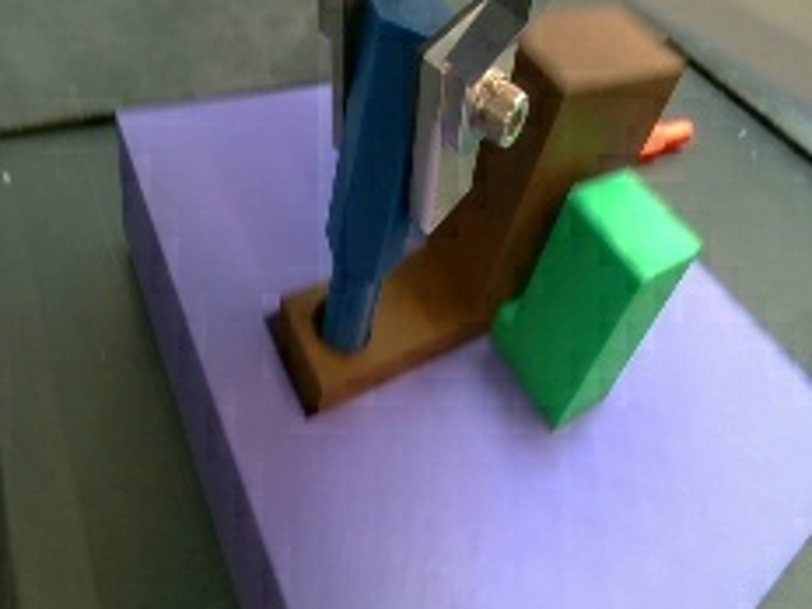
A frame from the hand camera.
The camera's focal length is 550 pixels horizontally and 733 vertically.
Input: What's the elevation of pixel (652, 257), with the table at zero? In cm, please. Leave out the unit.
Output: 10.6
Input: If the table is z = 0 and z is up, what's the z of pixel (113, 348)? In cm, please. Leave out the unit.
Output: 0.0
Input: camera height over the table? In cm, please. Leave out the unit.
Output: 19.0
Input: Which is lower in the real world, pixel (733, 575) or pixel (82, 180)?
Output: pixel (82, 180)
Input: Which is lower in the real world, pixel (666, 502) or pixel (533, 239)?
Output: pixel (666, 502)
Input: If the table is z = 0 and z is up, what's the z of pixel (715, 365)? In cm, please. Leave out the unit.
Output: 5.4
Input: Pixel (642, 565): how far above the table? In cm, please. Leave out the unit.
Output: 5.4
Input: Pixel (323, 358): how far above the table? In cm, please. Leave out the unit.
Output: 6.2
